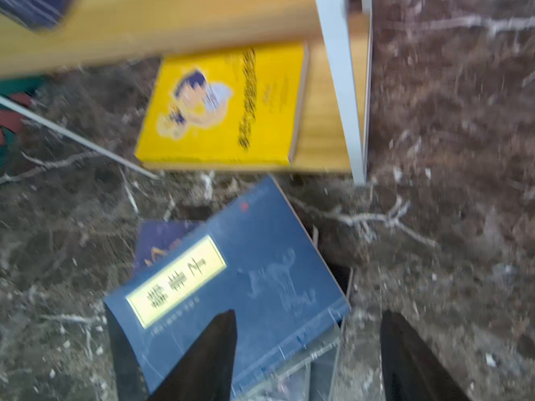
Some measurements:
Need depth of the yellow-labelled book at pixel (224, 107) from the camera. Roughly 0.323 m
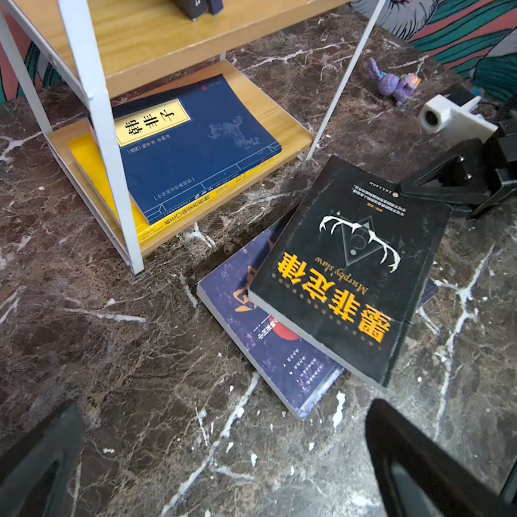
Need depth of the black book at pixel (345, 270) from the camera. Roughly 0.293 m
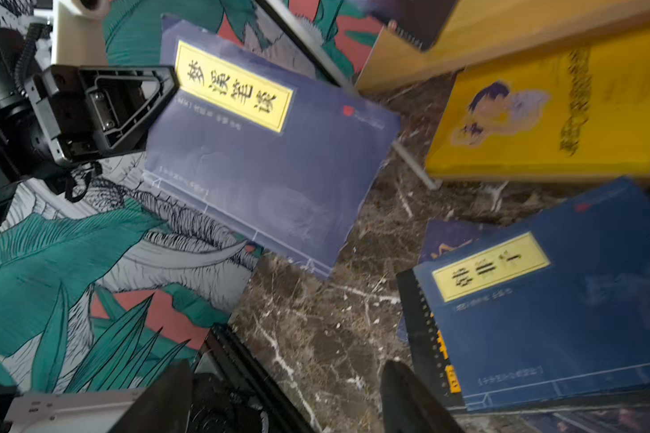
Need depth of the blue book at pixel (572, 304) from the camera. Roughly 0.241 m
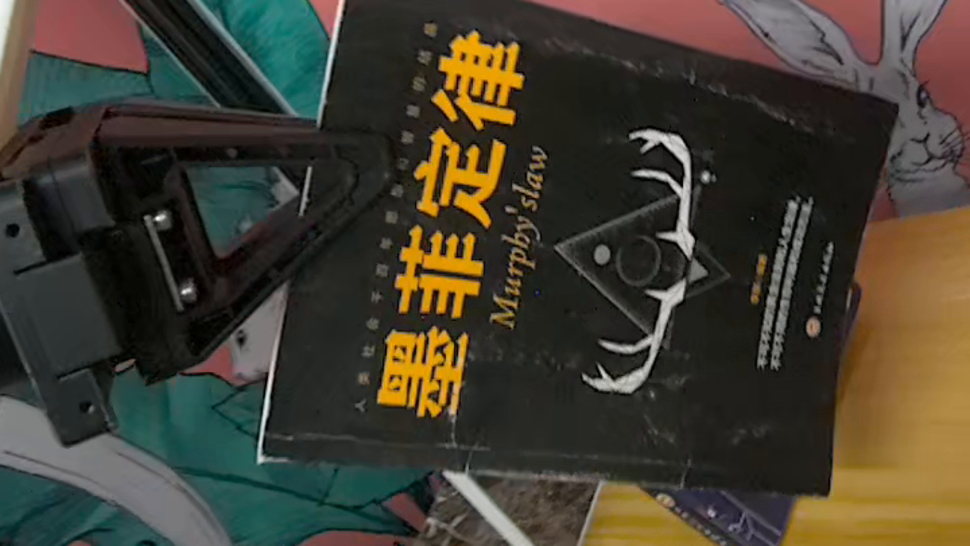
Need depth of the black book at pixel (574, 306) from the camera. Roughly 0.306 m
